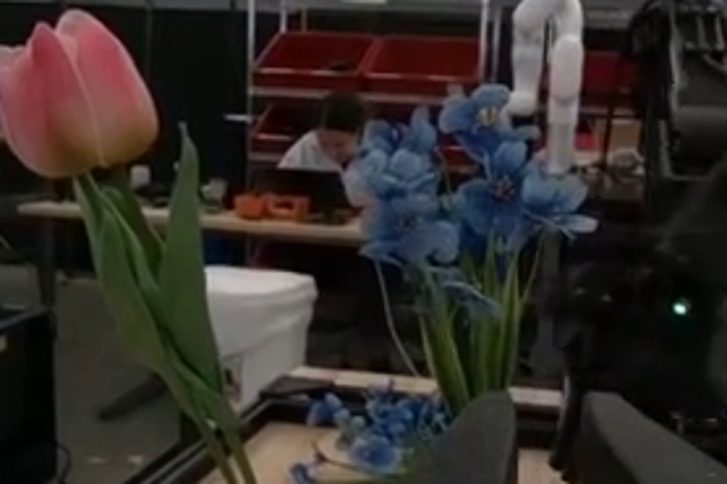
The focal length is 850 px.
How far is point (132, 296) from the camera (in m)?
0.30
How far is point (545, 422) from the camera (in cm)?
81.8
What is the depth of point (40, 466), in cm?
240.2
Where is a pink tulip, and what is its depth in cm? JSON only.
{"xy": [66, 85], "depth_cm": 25.7}
